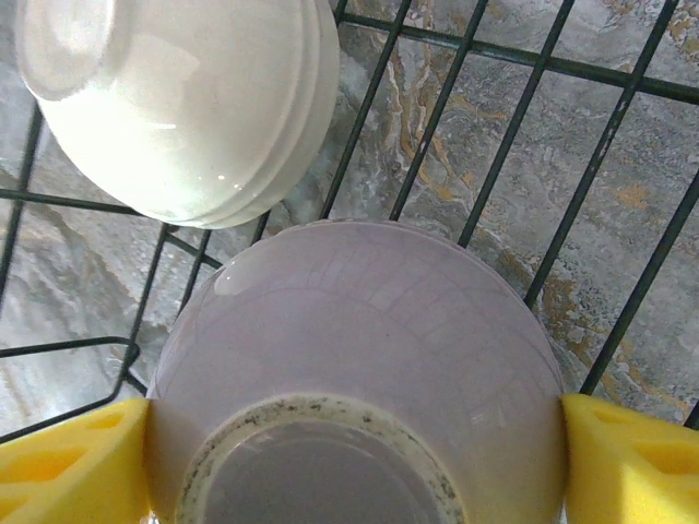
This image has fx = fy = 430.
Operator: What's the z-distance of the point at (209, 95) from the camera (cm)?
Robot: 12.2
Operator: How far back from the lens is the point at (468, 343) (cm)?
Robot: 8.3
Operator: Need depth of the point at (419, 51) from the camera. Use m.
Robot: 0.167
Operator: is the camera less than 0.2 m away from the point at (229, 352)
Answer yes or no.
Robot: yes
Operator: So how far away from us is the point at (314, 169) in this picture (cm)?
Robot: 18.9
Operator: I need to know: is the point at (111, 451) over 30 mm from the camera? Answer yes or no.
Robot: yes
